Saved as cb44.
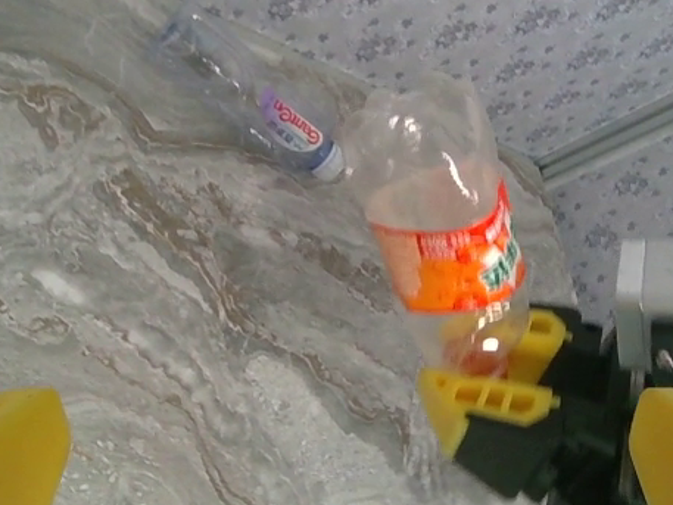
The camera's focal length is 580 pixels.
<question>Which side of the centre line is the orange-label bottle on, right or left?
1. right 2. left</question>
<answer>1</answer>
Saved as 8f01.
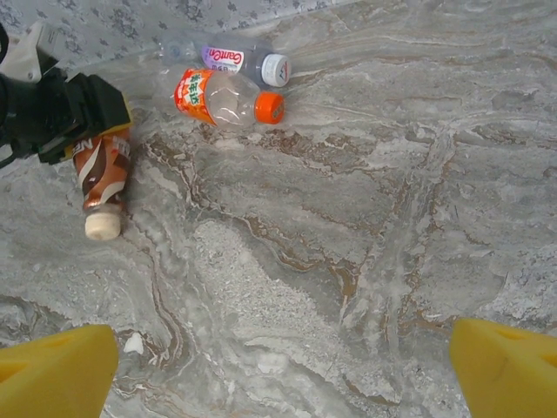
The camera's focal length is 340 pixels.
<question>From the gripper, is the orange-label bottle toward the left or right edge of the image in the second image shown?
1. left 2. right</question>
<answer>1</answer>
